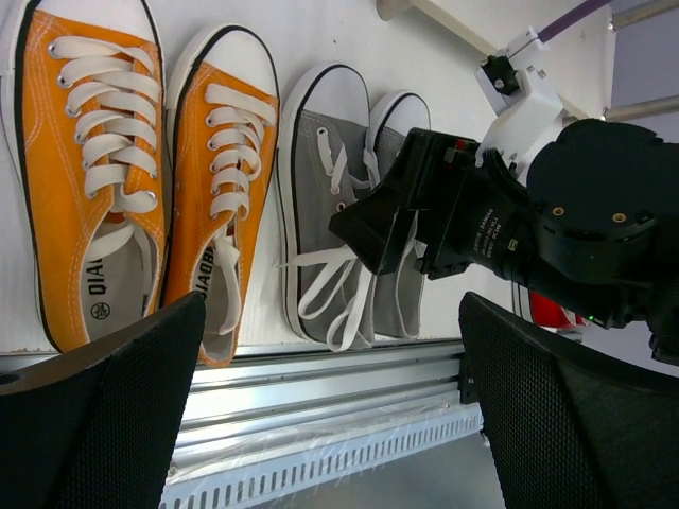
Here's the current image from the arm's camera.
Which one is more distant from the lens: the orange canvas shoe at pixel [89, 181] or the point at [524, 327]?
The orange canvas shoe at pixel [89, 181]
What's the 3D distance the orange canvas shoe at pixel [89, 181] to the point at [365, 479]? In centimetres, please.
40.4 centimetres
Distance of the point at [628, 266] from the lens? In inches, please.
7.5 inches
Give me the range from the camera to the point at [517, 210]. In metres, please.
0.248 metres
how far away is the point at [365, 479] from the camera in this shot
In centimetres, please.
45.6 centimetres
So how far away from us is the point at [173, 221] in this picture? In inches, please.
11.2 inches
